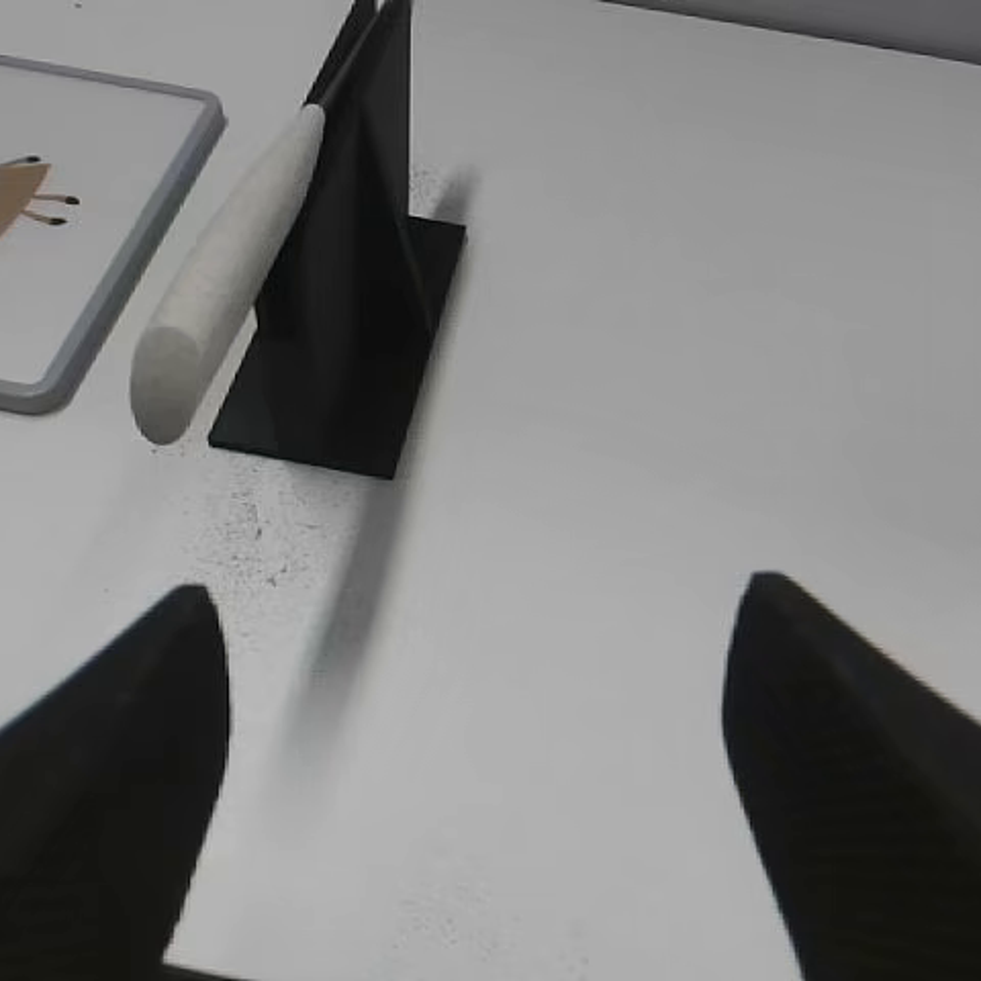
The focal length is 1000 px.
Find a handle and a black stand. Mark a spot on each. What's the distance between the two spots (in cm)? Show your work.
Handle: pixel (184, 346), depth ≈ 25.8 cm
Black stand: pixel (352, 301), depth ≈ 40.8 cm
Offset across the image ≈ 4.1 cm
Depth offset = 40.8 - 25.8 = 15.0 cm
Total distance = √(offset across the image² + depth offset²) = √(4.1² + 15.0²) = 15.6 cm
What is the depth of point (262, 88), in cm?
56.6
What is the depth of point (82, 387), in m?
0.43
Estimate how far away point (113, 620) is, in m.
0.37
